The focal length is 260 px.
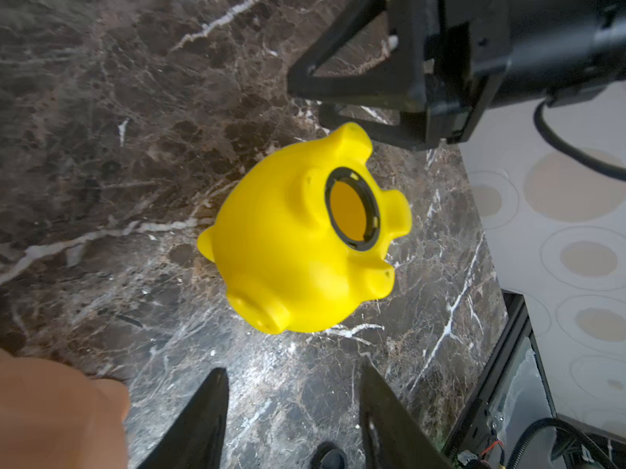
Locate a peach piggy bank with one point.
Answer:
(14, 410)

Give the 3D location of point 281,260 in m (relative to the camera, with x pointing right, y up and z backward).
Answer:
(-0.015, -0.012, -0.122)

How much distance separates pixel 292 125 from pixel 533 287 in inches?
20.50

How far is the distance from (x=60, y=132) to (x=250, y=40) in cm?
15.6

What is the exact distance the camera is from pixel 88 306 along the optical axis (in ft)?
0.480

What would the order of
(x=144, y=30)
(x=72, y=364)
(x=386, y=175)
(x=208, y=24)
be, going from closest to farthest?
(x=72, y=364) < (x=144, y=30) < (x=208, y=24) < (x=386, y=175)

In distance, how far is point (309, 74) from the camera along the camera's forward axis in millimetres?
153

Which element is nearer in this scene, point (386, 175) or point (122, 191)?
point (122, 191)

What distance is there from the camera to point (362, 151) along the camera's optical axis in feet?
0.467

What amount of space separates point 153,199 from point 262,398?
16.4 centimetres

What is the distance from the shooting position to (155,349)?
0.165 meters

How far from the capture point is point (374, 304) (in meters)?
0.289

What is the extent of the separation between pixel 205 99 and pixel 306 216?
14.2 centimetres

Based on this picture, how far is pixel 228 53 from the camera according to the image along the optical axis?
207 mm

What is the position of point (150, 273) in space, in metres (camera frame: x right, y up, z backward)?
(-0.108, -0.024, -0.166)

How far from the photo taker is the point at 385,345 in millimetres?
295

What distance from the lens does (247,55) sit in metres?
0.218

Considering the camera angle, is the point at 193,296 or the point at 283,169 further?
the point at 193,296
